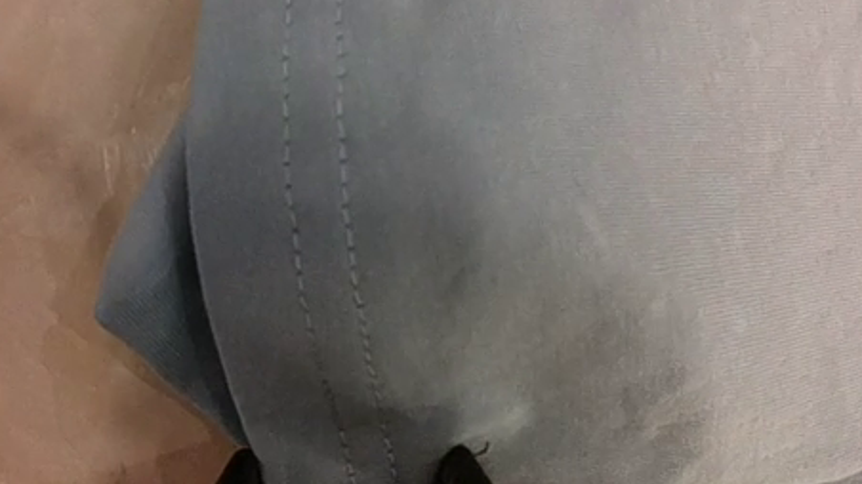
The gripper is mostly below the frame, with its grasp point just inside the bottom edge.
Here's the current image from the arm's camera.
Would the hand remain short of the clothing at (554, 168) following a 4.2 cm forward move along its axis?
Nope
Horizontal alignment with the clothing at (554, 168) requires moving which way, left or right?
Right
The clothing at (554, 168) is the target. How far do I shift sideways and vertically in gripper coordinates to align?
Right by 3.1 cm, up by 4.1 cm
